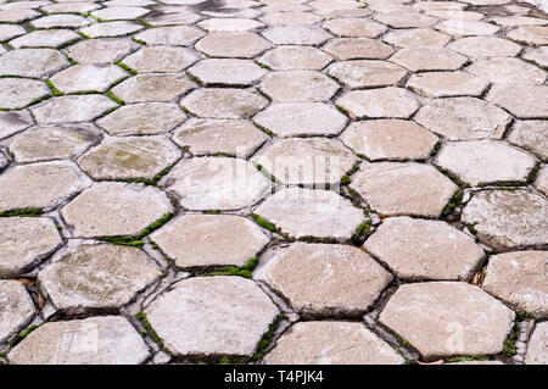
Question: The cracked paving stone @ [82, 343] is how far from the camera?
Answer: 1.37m

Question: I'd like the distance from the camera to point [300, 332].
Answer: 1.39m

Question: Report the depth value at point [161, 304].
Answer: 1.45m

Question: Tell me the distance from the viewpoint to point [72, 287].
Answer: 1.48m

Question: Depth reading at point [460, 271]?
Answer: 1.53m

